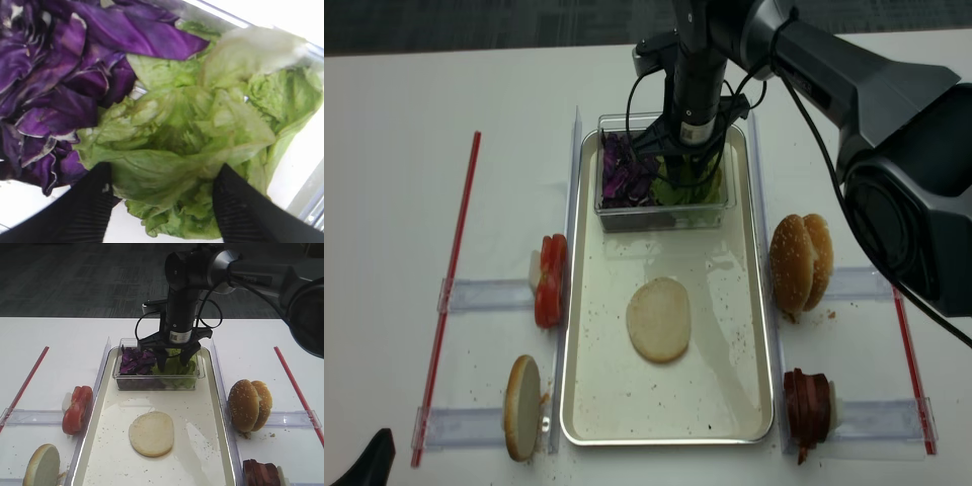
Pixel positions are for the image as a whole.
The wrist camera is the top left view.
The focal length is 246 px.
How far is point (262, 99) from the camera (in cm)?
13.1
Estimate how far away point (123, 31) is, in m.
0.117
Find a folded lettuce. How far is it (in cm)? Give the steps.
Location: (187, 131)
Opposite edges: (139, 81), (275, 168)
Size in the image = sqrt((275 - 139)**2 + (168 - 81)**2) = 161 px
Real size ~ 8.5 cm
Distance = focal length * real size / size in the image = 246 * 8.5 / 161 = 13.0 cm
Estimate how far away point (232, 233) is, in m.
0.072
